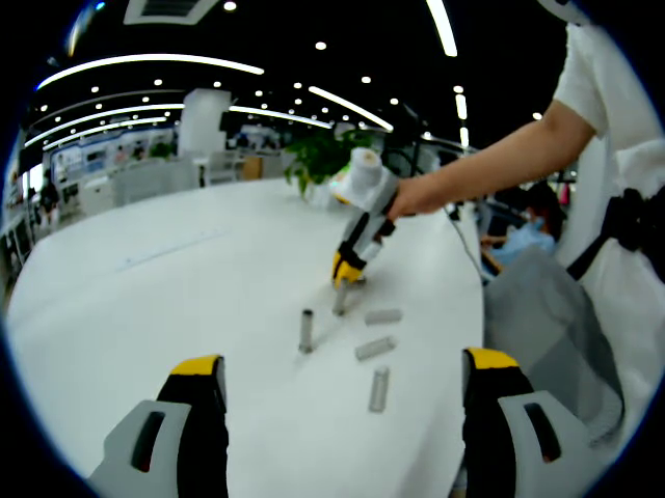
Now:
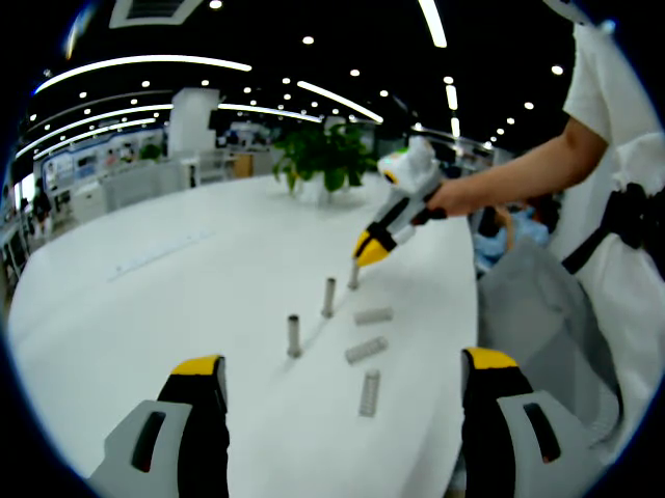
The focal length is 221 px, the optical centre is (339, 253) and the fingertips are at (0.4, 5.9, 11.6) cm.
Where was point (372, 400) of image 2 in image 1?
[381, 397]
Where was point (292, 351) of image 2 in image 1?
[304, 346]
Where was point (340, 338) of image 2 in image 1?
[350, 336]
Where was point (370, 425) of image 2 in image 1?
[378, 422]
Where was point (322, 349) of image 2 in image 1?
[333, 346]
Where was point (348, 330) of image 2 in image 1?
[358, 329]
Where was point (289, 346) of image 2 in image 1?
[301, 341]
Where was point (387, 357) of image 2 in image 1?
[395, 356]
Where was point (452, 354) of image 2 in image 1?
[457, 354]
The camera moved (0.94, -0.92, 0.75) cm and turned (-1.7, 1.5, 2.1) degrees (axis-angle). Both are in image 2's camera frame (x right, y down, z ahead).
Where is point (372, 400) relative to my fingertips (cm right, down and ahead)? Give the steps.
Match in image 1: (381, 397)
Lens distortion: too large to triangulate
Depth by eye ≈ 18.3 cm
Right of the camera ≈ 3.3 cm
Down from the camera ≈ 14.7 cm
From the fingertips = (right, down, depth) - fingertips = (3.3, 14.7, 18.3) - (0.4, 5.9, 11.6) = (2.9, 8.8, 6.7) cm
Would closing now pinch that exact spot? no
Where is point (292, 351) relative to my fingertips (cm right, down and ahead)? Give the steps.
Match in image 1: (304, 346)
Lens distortion: too large to triangulate
Depth by eye ≈ 22.0 cm
Right of the camera ≈ -5.1 cm
Down from the camera ≈ 10.6 cm
From the fingertips = (right, down, depth) - fingertips = (-5.1, 10.6, 22.0) - (0.4, 5.9, 11.6) = (-5.5, 4.7, 10.4) cm
Would closing now pinch that exact spot? no
